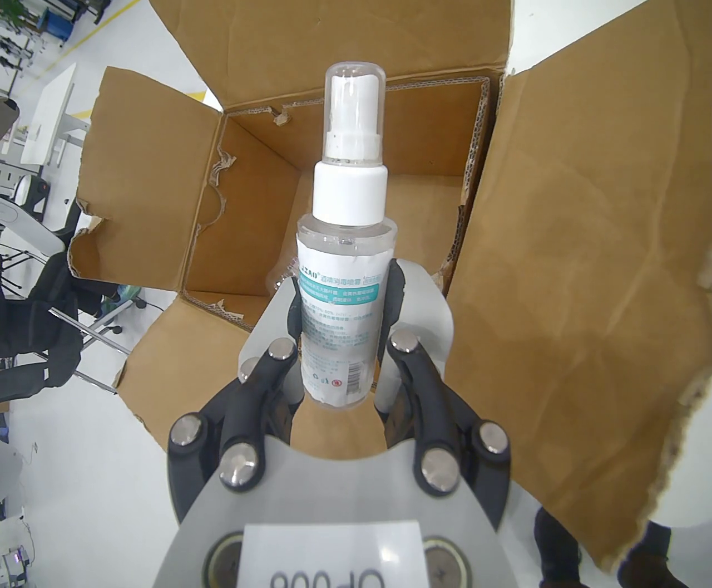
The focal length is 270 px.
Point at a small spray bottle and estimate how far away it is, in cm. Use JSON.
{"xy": [347, 238], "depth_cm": 9.0}
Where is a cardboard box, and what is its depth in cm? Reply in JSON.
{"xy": [602, 109], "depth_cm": 10.8}
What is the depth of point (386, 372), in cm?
8.6
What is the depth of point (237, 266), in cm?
38.0
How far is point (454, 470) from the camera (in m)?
0.055
